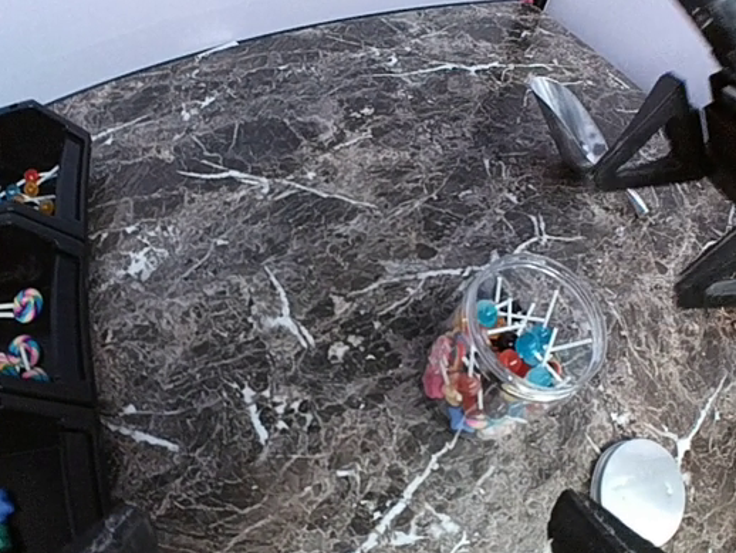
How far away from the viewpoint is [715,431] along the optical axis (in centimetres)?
33.6

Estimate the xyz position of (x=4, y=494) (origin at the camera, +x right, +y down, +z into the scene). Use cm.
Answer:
(-22.2, 13.5, 22.1)

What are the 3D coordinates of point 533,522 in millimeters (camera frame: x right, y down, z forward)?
(111, 161, 282)

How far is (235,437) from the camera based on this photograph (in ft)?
0.929

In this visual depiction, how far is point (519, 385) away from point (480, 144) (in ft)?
0.977

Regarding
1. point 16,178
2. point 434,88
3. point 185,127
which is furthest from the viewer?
point 434,88

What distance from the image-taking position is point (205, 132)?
1.368ft

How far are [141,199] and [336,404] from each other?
0.745 ft

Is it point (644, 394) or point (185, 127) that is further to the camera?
point (185, 127)

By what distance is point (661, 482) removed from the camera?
0.294 metres

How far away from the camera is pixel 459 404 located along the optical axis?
11.15 inches

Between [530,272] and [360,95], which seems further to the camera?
[360,95]

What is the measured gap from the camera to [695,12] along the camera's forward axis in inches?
5.92

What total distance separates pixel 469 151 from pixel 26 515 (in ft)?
1.552

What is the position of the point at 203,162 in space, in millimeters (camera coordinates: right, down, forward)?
(-141, -98, 397)

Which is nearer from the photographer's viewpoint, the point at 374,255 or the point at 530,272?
the point at 530,272

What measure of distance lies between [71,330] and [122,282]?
68 mm

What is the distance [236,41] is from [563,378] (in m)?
0.515

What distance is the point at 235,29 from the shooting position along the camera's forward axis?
0.520 metres

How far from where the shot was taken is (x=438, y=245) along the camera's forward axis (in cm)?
38.9

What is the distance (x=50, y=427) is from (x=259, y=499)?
13.0cm

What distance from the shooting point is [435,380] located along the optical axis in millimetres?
298

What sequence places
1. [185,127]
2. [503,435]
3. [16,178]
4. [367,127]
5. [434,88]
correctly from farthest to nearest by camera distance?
[434,88] > [367,127] > [185,127] > [16,178] > [503,435]
